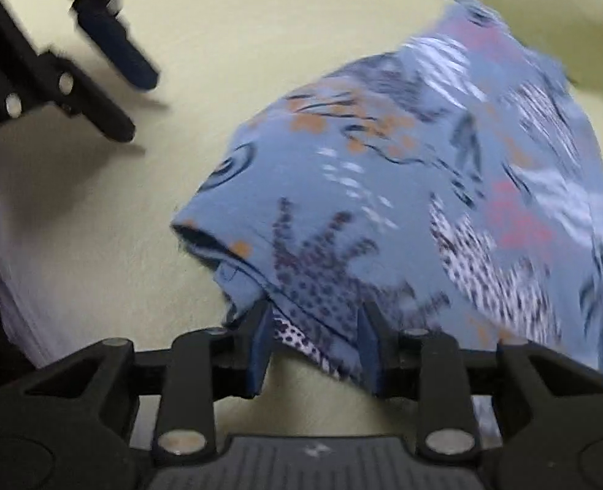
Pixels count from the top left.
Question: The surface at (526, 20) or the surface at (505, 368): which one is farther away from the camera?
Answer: The surface at (526, 20)

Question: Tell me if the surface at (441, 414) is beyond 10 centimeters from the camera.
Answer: No

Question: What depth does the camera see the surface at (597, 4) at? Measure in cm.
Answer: Approx. 43.7 centimeters

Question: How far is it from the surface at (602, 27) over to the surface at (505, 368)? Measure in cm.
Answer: Approx. 59.1 centimeters

